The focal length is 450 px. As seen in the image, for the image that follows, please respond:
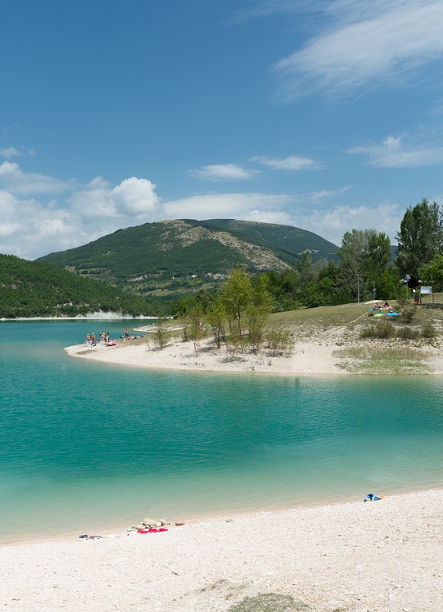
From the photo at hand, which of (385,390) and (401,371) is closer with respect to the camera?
(385,390)

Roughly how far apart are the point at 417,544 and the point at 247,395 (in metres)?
23.3

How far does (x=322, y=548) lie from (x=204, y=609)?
418 centimetres

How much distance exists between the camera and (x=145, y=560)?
35.2 ft

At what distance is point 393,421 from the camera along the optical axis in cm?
2667

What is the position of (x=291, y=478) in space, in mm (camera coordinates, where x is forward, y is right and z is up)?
(17842, 2734, -6725)

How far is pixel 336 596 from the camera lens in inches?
331

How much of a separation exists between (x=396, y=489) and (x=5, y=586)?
13003 mm

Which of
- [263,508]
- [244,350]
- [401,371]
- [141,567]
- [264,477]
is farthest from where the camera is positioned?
[244,350]

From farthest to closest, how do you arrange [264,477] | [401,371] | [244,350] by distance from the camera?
[244,350], [401,371], [264,477]

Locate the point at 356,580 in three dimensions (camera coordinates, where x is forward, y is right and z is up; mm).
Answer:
(9044, 2656, -5400)

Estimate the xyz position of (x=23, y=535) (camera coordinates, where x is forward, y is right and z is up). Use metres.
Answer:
(13.34, -5.81, -6.73)

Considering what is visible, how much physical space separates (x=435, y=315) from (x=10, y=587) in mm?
56131

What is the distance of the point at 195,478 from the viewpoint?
17727 millimetres

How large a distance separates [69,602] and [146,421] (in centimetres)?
1845

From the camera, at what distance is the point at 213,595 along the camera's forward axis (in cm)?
869

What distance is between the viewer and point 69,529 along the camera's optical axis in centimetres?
1368

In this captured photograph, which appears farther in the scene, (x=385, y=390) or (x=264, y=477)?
(x=385, y=390)

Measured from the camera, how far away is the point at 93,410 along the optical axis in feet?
97.7

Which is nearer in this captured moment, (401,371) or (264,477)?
(264,477)

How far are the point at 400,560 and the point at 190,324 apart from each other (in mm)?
48403

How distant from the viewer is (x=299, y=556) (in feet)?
35.2

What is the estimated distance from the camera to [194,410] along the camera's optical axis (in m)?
29.5
